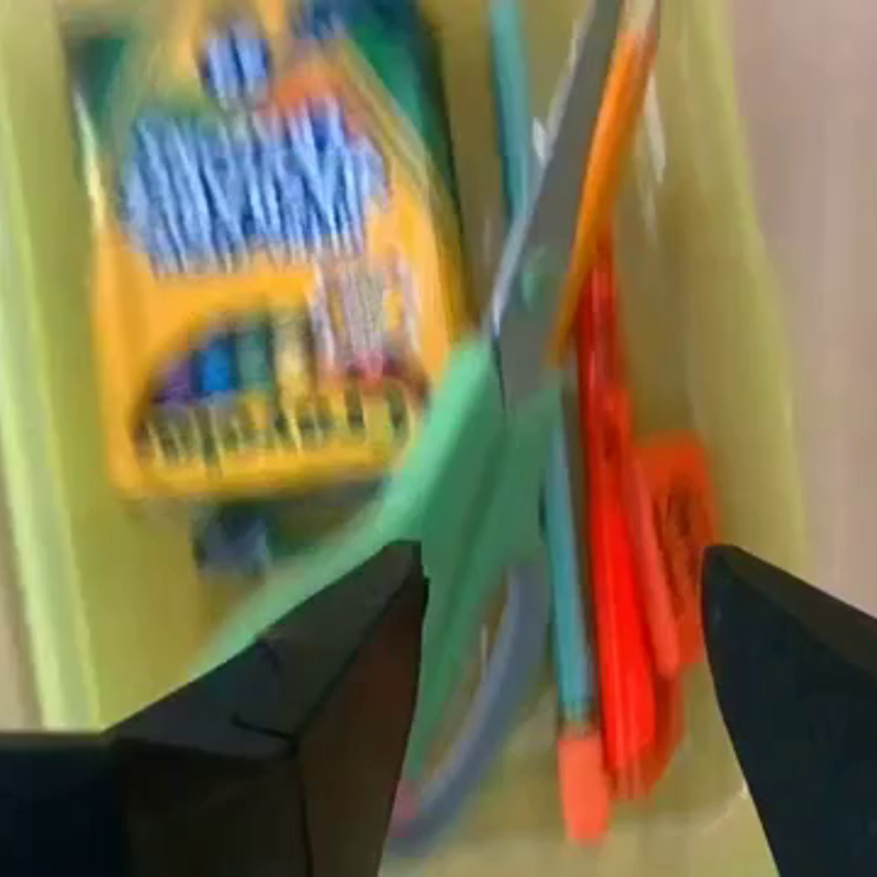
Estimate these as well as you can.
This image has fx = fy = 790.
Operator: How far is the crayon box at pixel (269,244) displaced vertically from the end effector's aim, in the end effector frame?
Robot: up by 0.040 meters
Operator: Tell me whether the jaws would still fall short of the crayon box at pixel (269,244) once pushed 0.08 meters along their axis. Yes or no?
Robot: no
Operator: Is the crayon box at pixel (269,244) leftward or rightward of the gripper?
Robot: left
